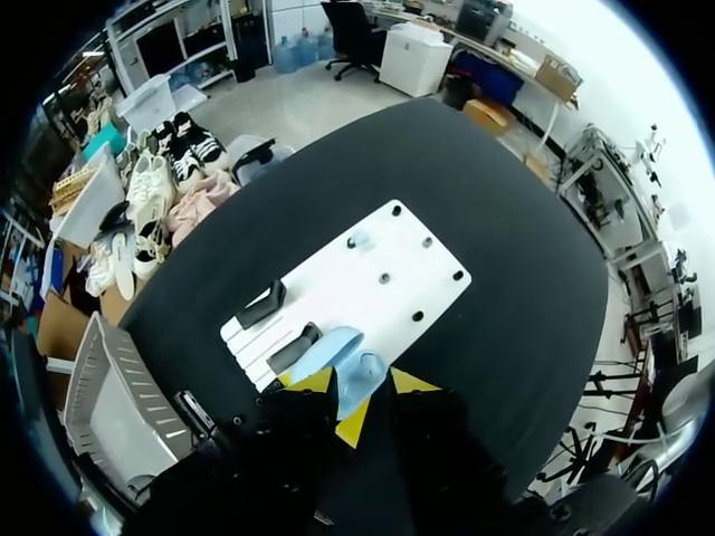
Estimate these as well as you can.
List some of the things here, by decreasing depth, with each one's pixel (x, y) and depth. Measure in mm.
1. cardboard box: [493, 116]; 1472 mm
2. white plastic bin: [241, 144]; 1257 mm
3. black and white sneaker: [211, 154]; 565 mm
4. black and white sneaker: [188, 171]; 542 mm
5. white plastic board: [387, 277]; 284 mm

